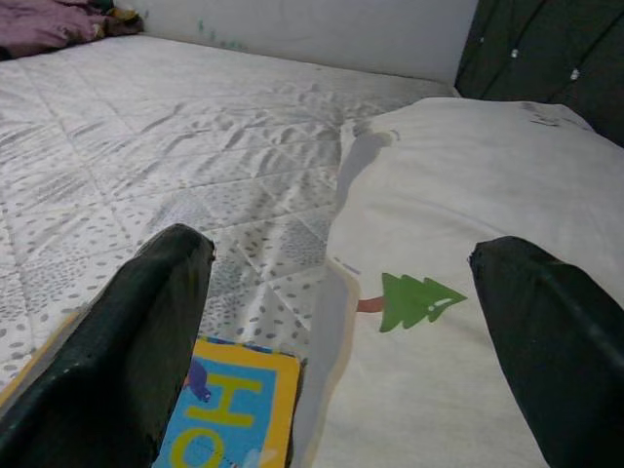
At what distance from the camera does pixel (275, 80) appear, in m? roughly 1.07 metres
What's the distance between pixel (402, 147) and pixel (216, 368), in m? roughly 0.24 metres
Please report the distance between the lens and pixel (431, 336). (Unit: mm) roughly 193 millimetres
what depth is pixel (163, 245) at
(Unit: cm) roughly 9 centimetres
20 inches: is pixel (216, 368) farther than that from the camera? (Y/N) N
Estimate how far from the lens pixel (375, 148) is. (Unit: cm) roughly 40 centimetres
